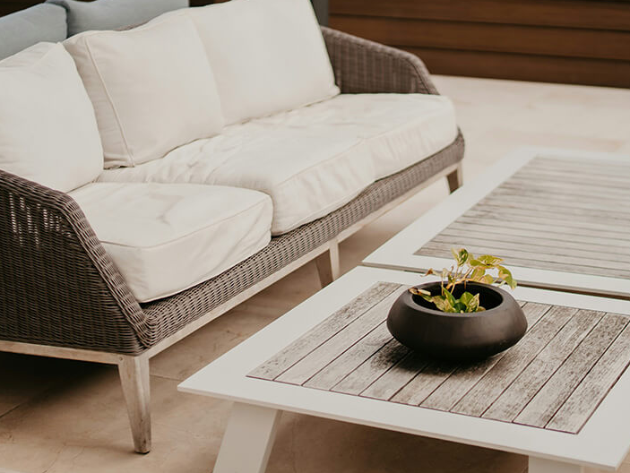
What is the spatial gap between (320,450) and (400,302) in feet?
1.45

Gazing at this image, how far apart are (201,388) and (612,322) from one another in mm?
935

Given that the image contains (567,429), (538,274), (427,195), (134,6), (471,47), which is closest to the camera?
(567,429)

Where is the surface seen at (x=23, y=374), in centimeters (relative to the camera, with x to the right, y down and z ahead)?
(-75, 35, 301)

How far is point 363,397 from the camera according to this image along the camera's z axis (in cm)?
223

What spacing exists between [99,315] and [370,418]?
0.71m

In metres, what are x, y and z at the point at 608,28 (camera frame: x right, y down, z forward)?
(1.68, -1.19, 6.78)

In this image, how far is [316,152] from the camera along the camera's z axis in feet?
11.2

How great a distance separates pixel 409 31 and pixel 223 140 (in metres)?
3.77

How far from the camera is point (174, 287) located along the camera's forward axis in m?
2.68

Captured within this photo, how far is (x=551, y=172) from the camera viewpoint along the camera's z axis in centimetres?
394

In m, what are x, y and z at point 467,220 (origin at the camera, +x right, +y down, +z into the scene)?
(0.44, -0.05, 3.43)

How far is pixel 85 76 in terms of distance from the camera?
327 centimetres

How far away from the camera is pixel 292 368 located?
2367mm

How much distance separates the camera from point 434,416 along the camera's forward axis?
2155 mm

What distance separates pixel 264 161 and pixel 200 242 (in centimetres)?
60

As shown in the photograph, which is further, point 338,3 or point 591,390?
point 338,3

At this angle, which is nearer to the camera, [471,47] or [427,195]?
[427,195]

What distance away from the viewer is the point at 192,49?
11.8 ft

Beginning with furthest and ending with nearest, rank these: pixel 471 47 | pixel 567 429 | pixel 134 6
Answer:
pixel 471 47
pixel 134 6
pixel 567 429

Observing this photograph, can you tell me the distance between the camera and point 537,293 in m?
2.79

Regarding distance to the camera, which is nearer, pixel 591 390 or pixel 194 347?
pixel 591 390

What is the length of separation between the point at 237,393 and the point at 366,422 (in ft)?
0.89
